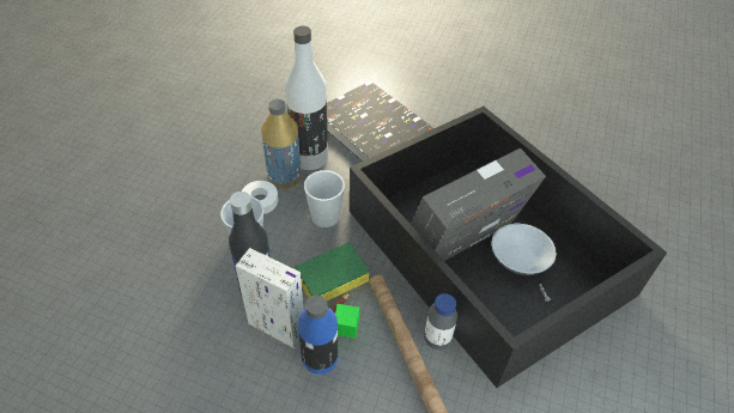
Operator: Depth estimate for the bottle seen at 441,322, please. (Unit: cm) Answer in JSON.
Robot: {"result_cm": 90.2}
Operator: Depth estimate for the spot at pixel 311,354, please. (Unit: cm) Answer in JSON.
Robot: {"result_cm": 87.8}
Operator: Depth estimate for the bowl seen at 523,249, please. (Unit: cm) Answer in JSON.
Robot: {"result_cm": 108.2}
Operator: Depth estimate for the box seen at 477,204, please. (Unit: cm) Answer in JSON.
Robot: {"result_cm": 93.6}
Operator: Depth estimate for the spot at pixel 122,95, please. (Unit: cm) Answer in JSON.
Robot: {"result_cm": 134.1}
Operator: Depth estimate for the spot at pixel 345,262, please. (Unit: cm) Answer in JSON.
Robot: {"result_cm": 101.8}
